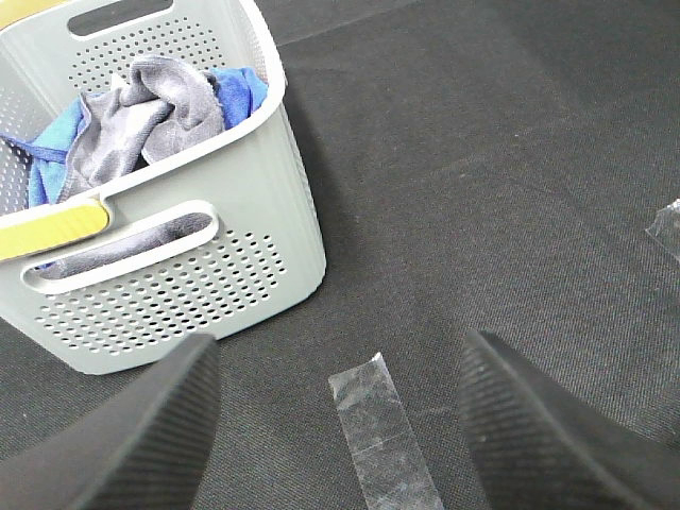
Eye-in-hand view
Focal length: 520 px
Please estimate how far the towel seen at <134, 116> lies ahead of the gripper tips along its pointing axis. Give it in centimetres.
39 centimetres
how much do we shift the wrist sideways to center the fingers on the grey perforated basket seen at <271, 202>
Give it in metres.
0.04 metres to the left
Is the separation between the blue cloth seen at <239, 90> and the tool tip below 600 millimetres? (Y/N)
Y
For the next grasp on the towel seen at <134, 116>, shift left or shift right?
left
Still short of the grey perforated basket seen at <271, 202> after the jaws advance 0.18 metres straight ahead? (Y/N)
Y
